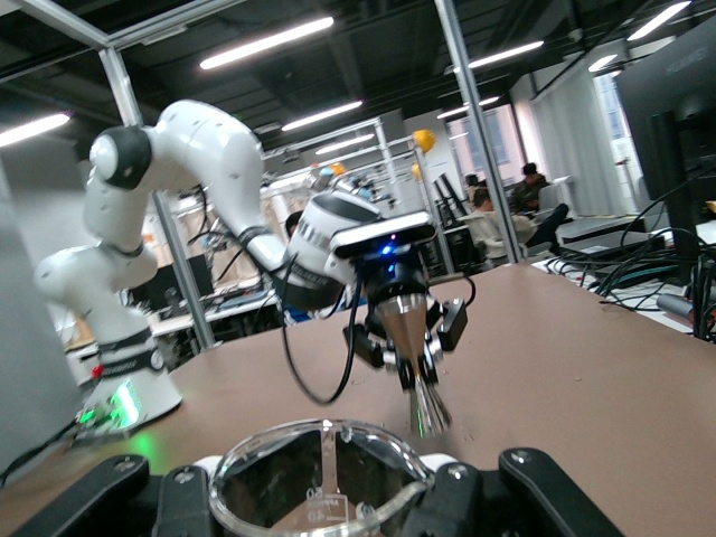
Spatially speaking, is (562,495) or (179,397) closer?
(562,495)

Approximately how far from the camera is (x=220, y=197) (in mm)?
619

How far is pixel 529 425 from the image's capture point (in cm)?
50.5

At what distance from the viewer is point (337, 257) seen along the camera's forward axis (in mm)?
456

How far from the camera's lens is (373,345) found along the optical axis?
0.48 meters

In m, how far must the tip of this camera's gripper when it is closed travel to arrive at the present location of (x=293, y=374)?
0.81

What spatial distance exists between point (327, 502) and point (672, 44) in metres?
1.02

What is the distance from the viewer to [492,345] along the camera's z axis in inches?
31.41

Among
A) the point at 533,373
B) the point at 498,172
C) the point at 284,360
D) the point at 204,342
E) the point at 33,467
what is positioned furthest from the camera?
the point at 204,342

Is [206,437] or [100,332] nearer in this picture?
[206,437]

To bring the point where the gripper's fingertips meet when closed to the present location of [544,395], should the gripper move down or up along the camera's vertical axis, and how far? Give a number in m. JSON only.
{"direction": "down", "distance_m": 0.105}

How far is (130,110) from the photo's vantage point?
152.7 cm

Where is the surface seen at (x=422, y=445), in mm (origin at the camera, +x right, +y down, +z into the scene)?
(76, 216, 530)

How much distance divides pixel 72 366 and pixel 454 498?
2.08 m

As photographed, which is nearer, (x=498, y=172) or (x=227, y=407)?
(x=227, y=407)

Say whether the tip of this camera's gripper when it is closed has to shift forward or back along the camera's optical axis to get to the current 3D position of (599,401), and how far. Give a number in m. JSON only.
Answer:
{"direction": "forward", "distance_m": 0.349}

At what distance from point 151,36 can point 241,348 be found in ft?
3.78

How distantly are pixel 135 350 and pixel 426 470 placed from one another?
3.124ft

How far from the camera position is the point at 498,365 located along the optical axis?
0.70 m

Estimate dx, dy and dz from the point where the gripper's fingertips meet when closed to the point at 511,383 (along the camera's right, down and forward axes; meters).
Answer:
(0.229, 0.104, 0.460)

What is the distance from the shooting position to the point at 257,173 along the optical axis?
2.128 feet

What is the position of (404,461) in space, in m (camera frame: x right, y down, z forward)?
(0.012, 0.051, 0.115)

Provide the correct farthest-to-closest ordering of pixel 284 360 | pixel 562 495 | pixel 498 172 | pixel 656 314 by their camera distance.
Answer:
1. pixel 498 172
2. pixel 284 360
3. pixel 656 314
4. pixel 562 495

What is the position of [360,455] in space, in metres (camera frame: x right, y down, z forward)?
(0.000, 0.052, 0.120)

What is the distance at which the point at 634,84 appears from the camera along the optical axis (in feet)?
3.08

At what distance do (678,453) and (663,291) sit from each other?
53.5 cm

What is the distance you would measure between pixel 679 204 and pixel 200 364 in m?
1.33
